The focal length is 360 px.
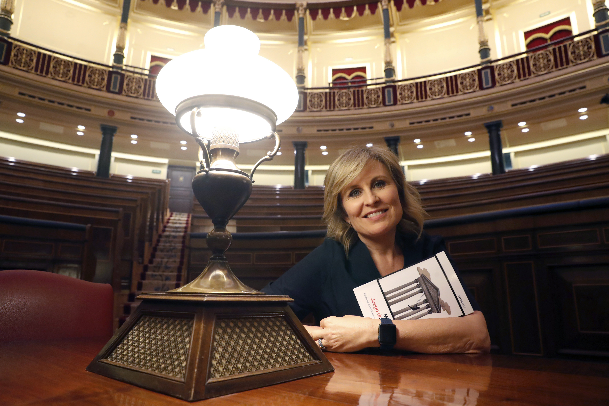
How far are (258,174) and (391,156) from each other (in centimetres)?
1034

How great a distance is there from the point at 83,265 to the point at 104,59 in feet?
29.3

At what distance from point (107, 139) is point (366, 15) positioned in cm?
769

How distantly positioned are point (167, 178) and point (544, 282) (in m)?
10.3

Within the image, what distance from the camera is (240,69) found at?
0.61m

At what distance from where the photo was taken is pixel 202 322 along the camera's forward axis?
457 mm

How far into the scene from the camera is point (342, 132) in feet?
28.0

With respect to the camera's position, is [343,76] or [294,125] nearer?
[294,125]

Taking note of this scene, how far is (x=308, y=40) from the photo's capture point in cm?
1071

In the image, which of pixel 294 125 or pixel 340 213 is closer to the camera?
pixel 340 213

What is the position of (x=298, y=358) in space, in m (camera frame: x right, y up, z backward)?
(-0.01, -0.24, -0.55)

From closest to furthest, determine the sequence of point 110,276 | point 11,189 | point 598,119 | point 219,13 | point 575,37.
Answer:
point 110,276, point 11,189, point 575,37, point 598,119, point 219,13

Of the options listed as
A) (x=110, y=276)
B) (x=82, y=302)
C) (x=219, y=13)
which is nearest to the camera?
(x=82, y=302)

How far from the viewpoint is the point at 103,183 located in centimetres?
545

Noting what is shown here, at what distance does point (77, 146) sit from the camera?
9953 millimetres

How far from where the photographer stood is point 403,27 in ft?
33.6

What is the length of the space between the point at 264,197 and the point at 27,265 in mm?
4574

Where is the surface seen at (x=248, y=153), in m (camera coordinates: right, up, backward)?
(-1.64, 1.43, -10.46)

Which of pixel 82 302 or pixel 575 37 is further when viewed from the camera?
pixel 575 37

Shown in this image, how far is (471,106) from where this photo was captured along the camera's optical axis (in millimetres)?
7754

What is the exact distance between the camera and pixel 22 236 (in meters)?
2.37

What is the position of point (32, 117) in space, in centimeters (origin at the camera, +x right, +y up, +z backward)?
(-616, 193, -814)

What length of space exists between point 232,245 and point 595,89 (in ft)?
24.7
